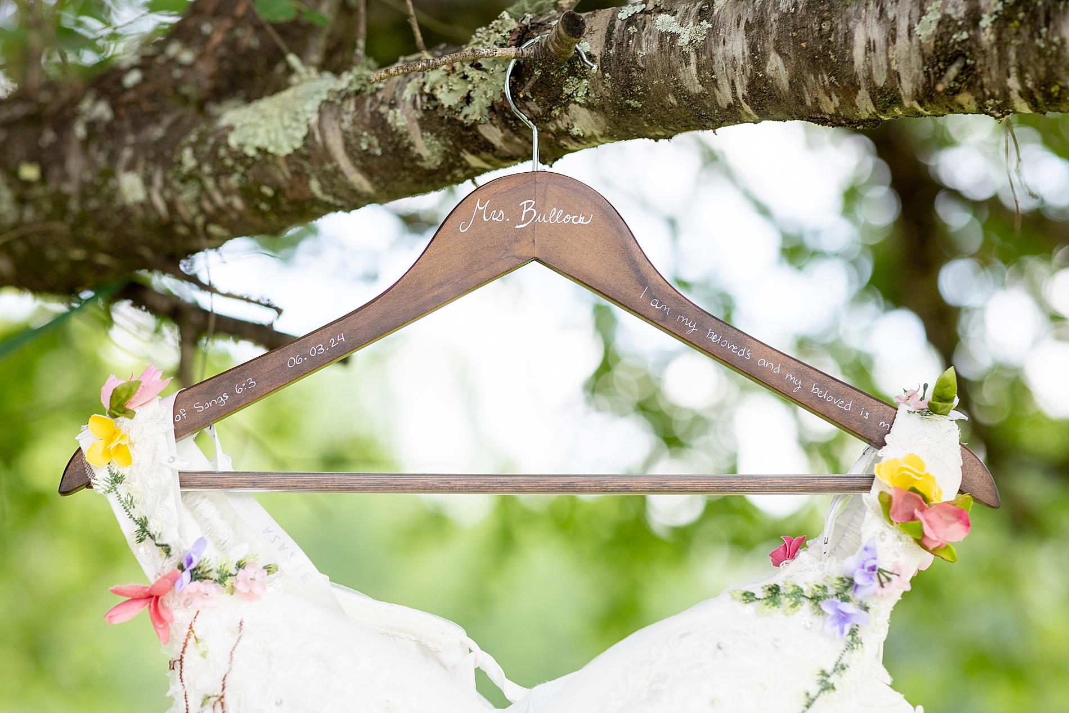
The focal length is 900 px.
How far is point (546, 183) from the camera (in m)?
0.438
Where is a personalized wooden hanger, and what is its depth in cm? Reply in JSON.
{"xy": [578, 256], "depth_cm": 43.2}
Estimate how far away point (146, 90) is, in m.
0.668
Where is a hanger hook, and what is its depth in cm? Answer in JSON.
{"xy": [522, 113], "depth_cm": 46.3}
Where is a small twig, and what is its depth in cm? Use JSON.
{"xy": [453, 60], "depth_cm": 42.0}
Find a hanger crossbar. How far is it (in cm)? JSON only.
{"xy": [526, 481], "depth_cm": 40.6}
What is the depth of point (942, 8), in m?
0.364
